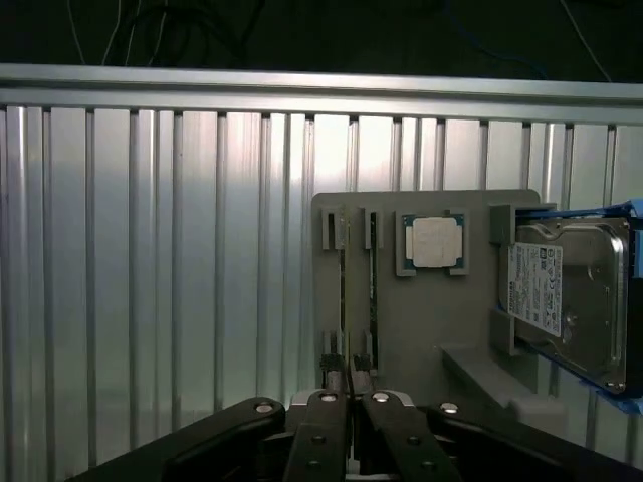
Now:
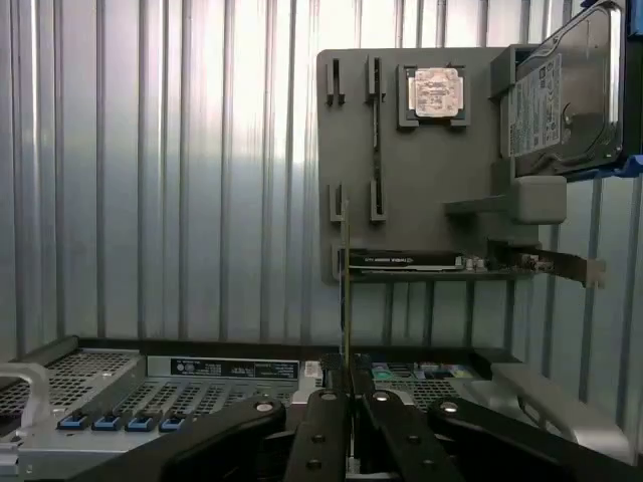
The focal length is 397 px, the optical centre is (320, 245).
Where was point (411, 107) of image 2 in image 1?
[408, 257]
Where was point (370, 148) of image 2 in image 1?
[366, 297]
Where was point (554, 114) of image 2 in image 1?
[554, 305]
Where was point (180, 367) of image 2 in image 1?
out of view
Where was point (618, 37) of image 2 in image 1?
[620, 273]
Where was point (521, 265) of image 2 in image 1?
hidden
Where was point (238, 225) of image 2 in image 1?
[232, 369]
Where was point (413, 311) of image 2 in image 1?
hidden
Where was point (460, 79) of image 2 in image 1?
[459, 228]
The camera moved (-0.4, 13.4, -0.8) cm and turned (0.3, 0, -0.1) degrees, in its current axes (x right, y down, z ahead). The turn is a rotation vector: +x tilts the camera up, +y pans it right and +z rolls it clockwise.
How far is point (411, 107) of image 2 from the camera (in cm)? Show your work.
Match in image 1: (408, 257)
Lens distortion: small
Corrected for the turn = (408, 257) rotated by (-0.3, 0, 0.1) degrees = (408, 259)
Disparity in y = 259 - 107 = 152 px
Pixels from centre = 259 - 245 = 14 px
Depth = (focal length × move down - pixels from centre × move ahead) / disparity = (397 × 13.4 - 14 × (-0.8)) / 152 = (5319.8 - (-11.2)) / 152 = 5331 / 152 = 35.1 cm
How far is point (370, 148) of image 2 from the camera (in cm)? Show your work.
Match in image 1: (366, 297)
Lens distortion: small
Corrected for the turn = (366, 297) rotated by (-0.3, 0, 0.1) degrees = (366, 299)
Disparity in y = 299 - 148 = 151 px
Pixels from centre = 299 - 245 = 54 px
Depth = (focal length × move down - pixels from centre × move ahead) / disparity = (397 × 13.4 - 54 × (-0.8)) / 151 = (5319.8 - (-43.2)) / 151 = 5363 / 151 = 35.5 cm
